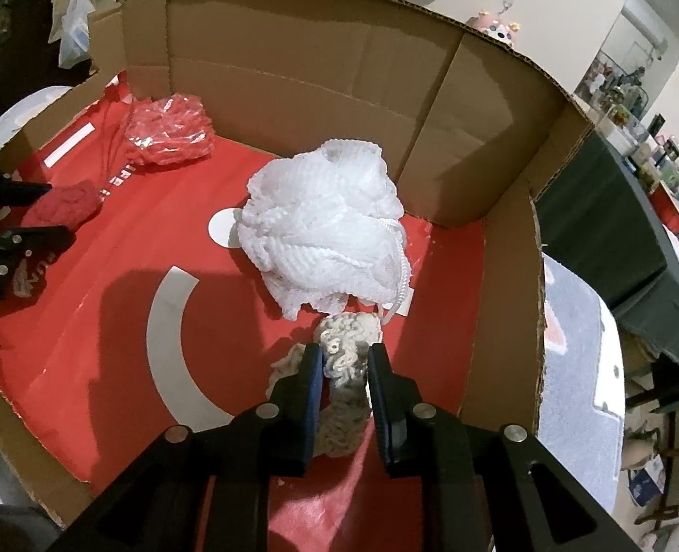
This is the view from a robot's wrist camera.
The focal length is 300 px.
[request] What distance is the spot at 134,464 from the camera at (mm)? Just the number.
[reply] 49
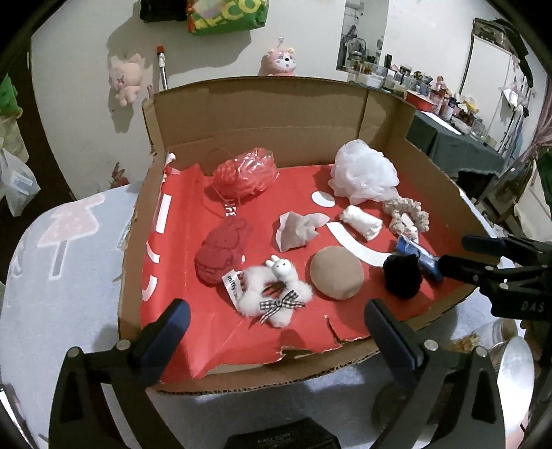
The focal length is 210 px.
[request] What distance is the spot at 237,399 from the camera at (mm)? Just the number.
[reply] 126
